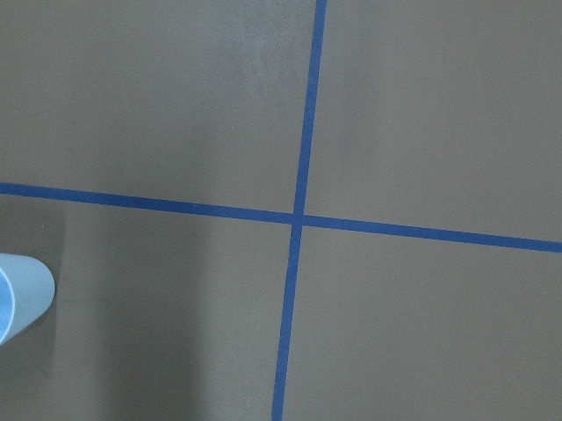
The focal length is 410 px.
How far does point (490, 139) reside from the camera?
0.400 metres

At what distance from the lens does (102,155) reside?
0.368 metres

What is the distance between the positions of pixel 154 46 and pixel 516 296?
0.423 m

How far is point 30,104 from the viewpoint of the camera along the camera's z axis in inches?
14.31

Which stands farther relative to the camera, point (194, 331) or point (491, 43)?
point (491, 43)

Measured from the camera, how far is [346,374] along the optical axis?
1.250 feet

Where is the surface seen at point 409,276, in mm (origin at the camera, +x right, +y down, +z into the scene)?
(123, 65, 389)

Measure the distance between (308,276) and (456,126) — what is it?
206mm

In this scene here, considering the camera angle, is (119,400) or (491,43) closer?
(119,400)

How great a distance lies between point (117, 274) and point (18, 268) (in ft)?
0.268

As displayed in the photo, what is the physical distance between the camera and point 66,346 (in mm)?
360

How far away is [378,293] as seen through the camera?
38.6cm

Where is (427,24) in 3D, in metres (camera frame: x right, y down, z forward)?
(0.143, -0.182, 0.398)

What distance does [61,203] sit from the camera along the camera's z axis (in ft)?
1.192

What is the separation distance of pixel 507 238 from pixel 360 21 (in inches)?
10.09

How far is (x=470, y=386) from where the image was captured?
391 mm

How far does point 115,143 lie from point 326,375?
0.290m

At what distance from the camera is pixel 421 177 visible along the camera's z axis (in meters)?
0.393

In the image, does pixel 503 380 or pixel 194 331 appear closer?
pixel 194 331

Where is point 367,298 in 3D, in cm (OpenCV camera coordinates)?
(8.2, 8.5, 38.5)

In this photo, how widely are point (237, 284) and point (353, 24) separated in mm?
272
